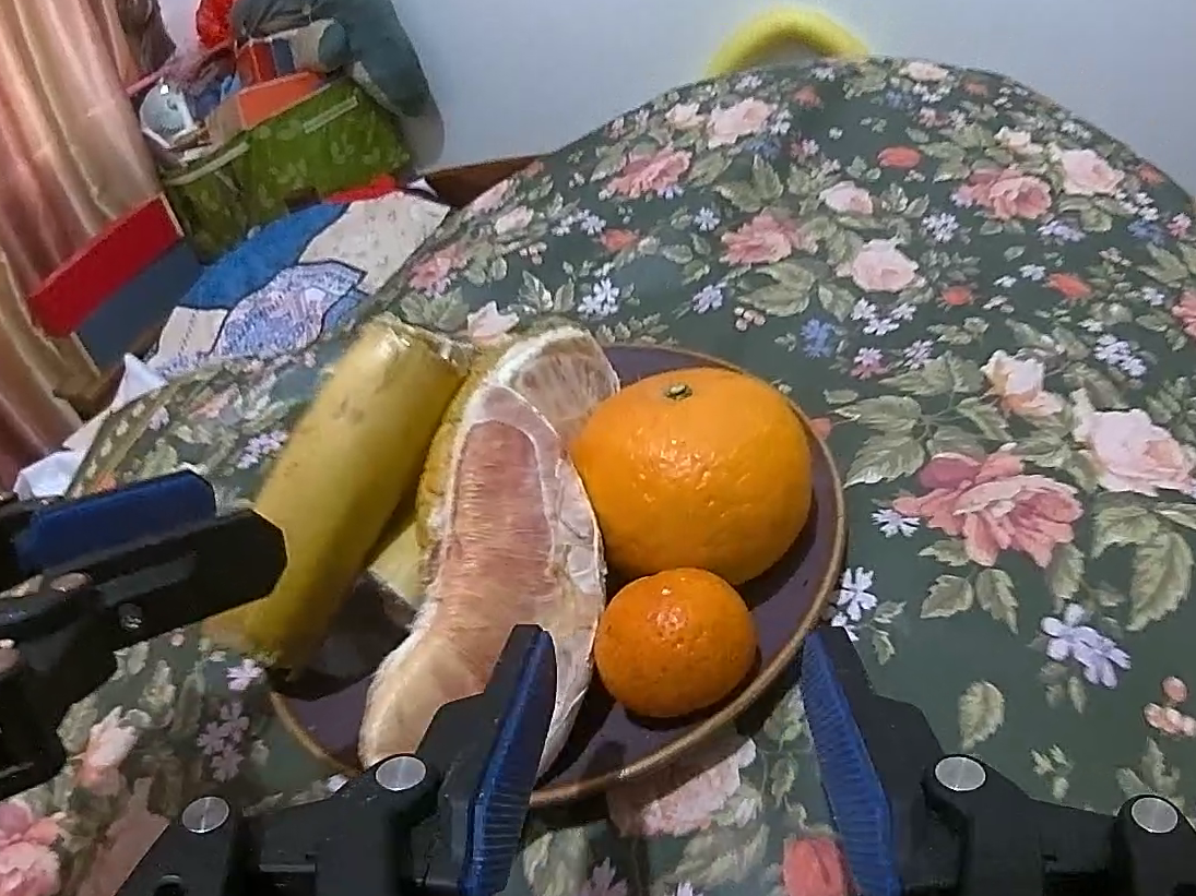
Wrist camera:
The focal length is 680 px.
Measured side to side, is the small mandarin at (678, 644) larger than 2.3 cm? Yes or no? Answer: yes
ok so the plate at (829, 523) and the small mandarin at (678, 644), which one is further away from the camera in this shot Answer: My answer is the plate.
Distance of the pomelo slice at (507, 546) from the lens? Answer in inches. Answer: I'd say 6.0 in.
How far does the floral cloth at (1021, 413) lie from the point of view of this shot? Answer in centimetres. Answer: I'd estimate 23.3 cm.
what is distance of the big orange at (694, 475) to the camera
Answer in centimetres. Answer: Somewhere near 16.3 cm.
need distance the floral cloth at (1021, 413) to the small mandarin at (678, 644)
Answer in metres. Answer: 0.171 m
